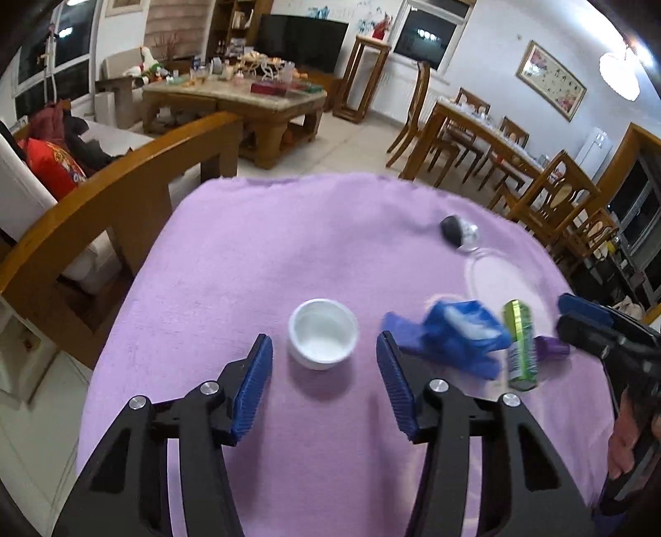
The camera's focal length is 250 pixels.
Query: distance camera the point at (353, 110)
A: 5147 mm B: 19755 mm C: 2628 mm D: 10084 mm
Result: C: 2628 mm
Query: Assess if the point at (496, 96) is at a larger distance from the camera than the point at (359, 482).
A: No B: Yes
Result: B: Yes
Query: Length of the straight line joining the point at (304, 318) and the point at (353, 110)?
A: 3247 mm B: 1812 mm
Result: A: 3247 mm
Query: Compute the depth of the point at (252, 440) in camera coordinates.
A: 98 mm B: 282 mm C: 166 mm D: 58 mm
Result: A: 98 mm
